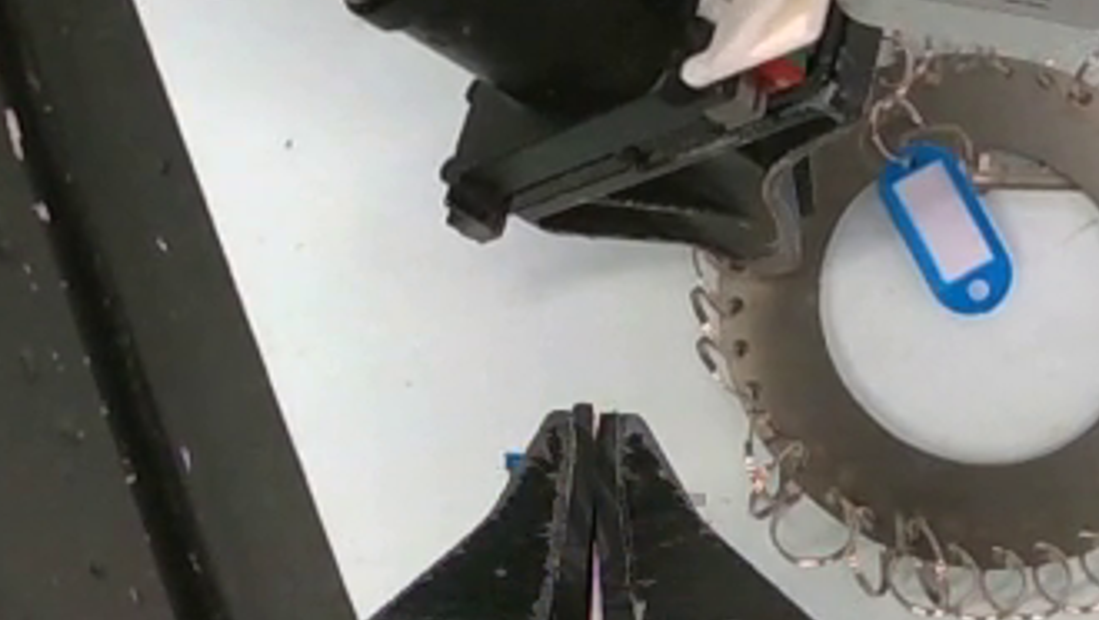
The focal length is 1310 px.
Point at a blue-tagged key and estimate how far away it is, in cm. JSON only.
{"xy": [930, 195], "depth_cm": 34.8}
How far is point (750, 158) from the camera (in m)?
0.26
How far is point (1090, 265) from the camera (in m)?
0.35
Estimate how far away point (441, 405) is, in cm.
34.2
